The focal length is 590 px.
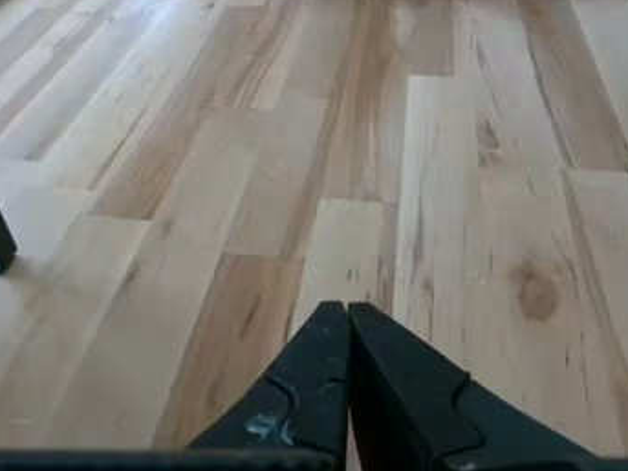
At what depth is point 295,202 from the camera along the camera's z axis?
1.081ft

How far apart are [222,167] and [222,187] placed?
19 mm

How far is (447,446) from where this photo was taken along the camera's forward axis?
0.06 metres

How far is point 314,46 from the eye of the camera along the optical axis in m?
0.47

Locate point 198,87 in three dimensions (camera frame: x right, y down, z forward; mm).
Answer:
(-84, -108, 428)

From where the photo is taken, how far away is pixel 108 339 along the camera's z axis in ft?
0.86

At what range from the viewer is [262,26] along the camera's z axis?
500 mm

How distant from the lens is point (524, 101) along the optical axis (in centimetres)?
39.8

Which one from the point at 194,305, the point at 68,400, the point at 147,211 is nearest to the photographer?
the point at 68,400

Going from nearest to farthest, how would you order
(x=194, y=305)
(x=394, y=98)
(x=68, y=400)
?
(x=68, y=400)
(x=194, y=305)
(x=394, y=98)

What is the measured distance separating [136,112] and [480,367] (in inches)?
11.20

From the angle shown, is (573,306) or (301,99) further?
(301,99)

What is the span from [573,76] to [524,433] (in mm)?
416

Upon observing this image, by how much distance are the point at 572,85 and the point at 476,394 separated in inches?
15.55

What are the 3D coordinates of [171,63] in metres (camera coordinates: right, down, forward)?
(-0.111, -0.133, 0.456)

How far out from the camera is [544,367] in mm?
246

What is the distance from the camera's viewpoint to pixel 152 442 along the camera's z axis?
22.6cm

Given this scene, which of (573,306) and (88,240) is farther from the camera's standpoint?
(88,240)

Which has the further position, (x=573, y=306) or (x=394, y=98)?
(x=394, y=98)

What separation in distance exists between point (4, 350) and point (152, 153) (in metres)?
0.15

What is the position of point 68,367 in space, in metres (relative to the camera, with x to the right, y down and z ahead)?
(-0.106, 0.057, 0.252)

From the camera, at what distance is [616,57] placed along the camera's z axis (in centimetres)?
44.0

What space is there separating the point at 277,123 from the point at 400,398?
33.4cm
